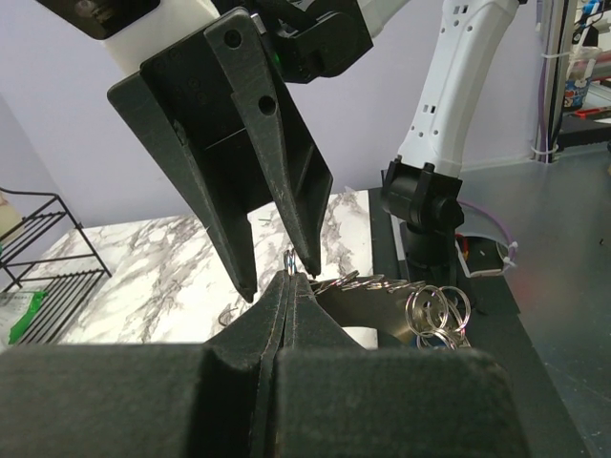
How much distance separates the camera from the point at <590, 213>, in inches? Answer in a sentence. The point at <590, 213> has a depth from the camera of 21.2 in.
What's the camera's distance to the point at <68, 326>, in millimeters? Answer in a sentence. Relative to the camera, the point at <68, 326> sits at a depth of 572 mm.
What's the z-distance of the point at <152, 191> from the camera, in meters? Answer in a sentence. From where the picture was taken, the point at <152, 191> is about 0.846 m away.
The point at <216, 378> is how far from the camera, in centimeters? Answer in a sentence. Looking through the camera, the point at <216, 378> is about 4.2 cm away.
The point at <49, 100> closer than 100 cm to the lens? yes
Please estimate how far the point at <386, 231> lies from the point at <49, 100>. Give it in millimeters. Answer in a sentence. In the real scene, the point at <386, 231> and the point at <49, 100> are separated by 723 mm, point to point.
